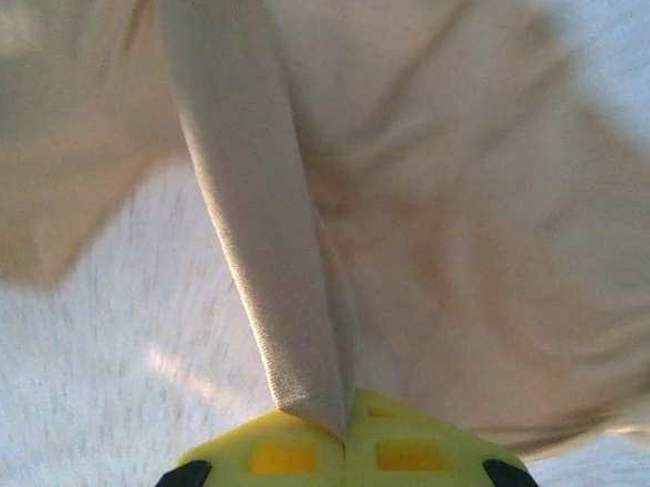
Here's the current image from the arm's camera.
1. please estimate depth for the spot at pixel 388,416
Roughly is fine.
8 cm.
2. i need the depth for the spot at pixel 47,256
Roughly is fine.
25 cm.
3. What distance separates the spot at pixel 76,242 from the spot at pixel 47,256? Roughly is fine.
2 cm.
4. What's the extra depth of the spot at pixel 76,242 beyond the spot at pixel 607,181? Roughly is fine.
4 cm.
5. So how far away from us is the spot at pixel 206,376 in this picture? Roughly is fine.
24 cm.
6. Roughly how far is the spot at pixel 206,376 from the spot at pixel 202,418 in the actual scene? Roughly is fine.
2 cm.
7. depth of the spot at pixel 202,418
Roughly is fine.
24 cm.
